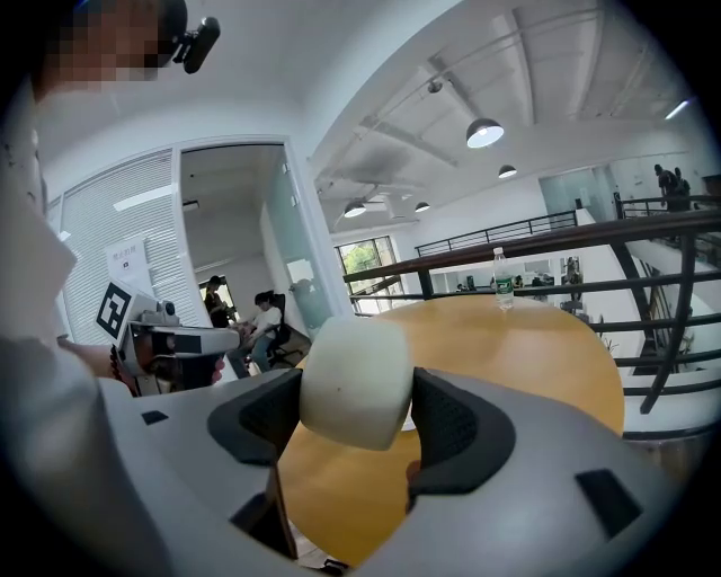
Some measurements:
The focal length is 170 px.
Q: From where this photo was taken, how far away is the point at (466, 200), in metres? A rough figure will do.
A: 4.92 metres
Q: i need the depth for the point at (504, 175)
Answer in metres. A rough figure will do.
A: 3.30 metres
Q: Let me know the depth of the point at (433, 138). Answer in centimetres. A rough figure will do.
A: 333 centimetres
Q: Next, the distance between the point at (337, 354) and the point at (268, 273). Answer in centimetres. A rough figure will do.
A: 430 centimetres
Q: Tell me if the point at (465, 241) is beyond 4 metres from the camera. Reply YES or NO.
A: YES
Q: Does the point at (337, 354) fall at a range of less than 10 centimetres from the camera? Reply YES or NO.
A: YES
